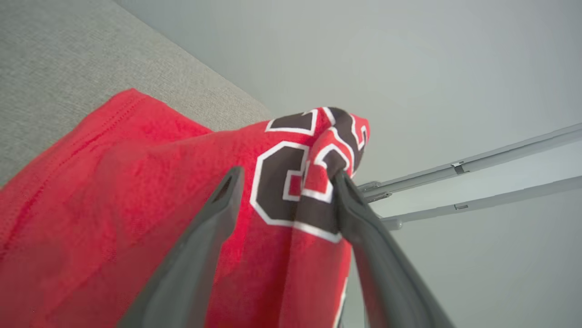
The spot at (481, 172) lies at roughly 71 centimetres from the camera.
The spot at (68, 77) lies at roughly 16 centimetres from the camera.
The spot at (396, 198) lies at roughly 87 centimetres from the camera.
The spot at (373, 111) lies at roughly 63 centimetres from the camera.
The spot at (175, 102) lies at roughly 22 centimetres from the camera.
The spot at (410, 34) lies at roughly 45 centimetres from the camera.
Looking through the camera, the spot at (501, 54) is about 46 centimetres away.
